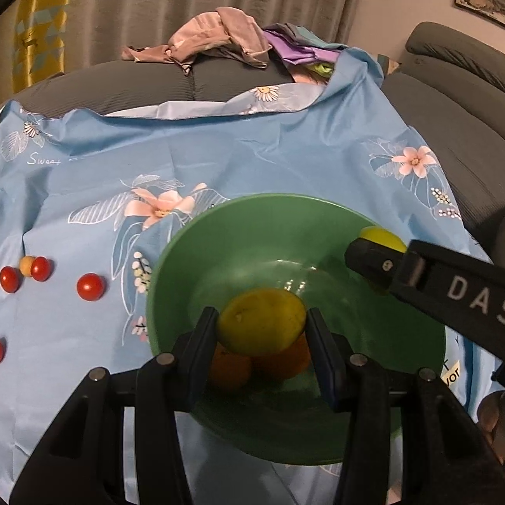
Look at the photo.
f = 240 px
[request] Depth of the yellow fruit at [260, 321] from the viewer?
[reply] 0.100 m.
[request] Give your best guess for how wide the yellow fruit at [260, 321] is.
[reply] 0.041 m.
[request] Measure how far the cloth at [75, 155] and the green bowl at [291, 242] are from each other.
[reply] 0.496 m.
